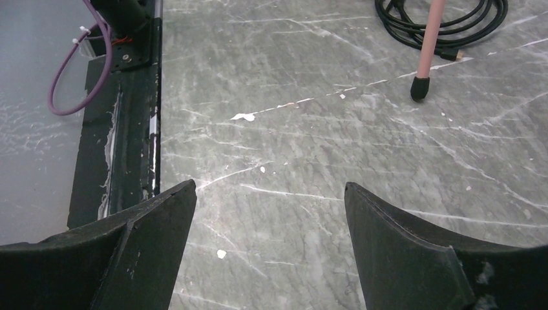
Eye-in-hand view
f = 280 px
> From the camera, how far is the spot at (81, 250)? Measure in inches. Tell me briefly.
The camera sees the spot at (81, 250) at a depth of 2.5 inches.
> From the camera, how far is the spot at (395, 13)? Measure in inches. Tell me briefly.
The camera sees the spot at (395, 13) at a depth of 16.4 inches.
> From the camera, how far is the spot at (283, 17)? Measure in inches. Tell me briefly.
The camera sees the spot at (283, 17) at a depth of 17.8 inches.
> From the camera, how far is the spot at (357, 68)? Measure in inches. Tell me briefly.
The camera sees the spot at (357, 68) at a depth of 15.1 inches.
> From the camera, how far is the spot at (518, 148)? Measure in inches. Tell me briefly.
The camera sees the spot at (518, 148) at a depth of 11.9 inches.
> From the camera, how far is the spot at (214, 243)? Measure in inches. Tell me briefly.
The camera sees the spot at (214, 243) at a depth of 12.3 inches.
